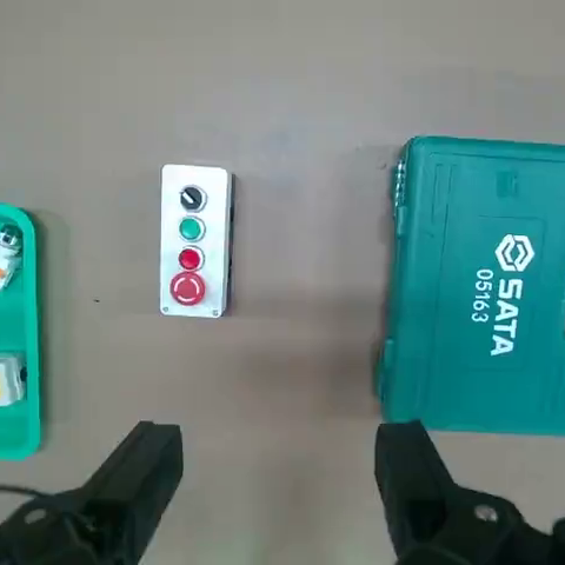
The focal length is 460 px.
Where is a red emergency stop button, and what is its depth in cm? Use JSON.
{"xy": [187, 285], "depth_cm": 50.3}
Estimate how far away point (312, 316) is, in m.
0.595
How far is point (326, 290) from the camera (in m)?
0.590
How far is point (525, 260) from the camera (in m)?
0.514
